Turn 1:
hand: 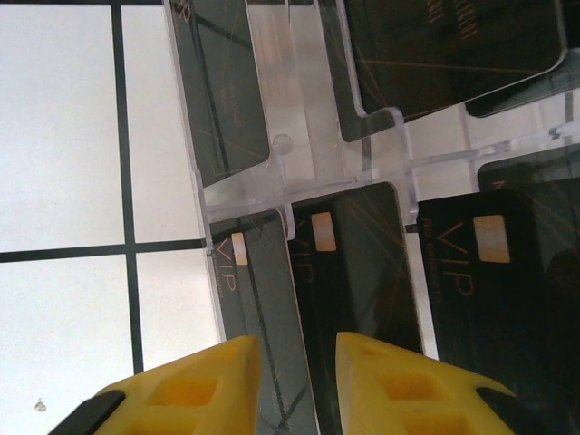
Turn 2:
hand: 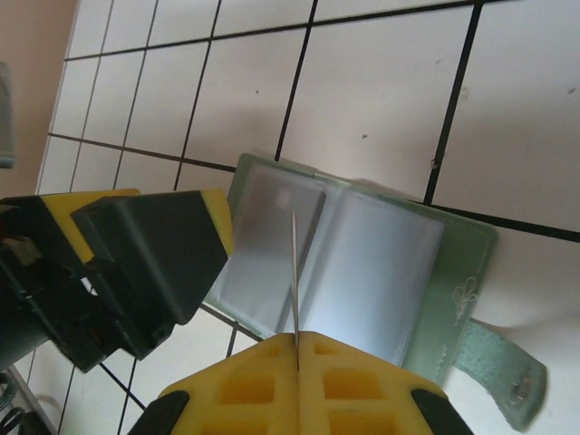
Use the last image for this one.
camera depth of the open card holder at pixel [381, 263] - 7.0 in
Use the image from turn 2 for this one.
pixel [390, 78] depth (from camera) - 7.5 in
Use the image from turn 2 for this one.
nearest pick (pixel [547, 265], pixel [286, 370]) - pixel [286, 370]
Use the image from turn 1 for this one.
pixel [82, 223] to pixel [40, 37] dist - 3.0 in
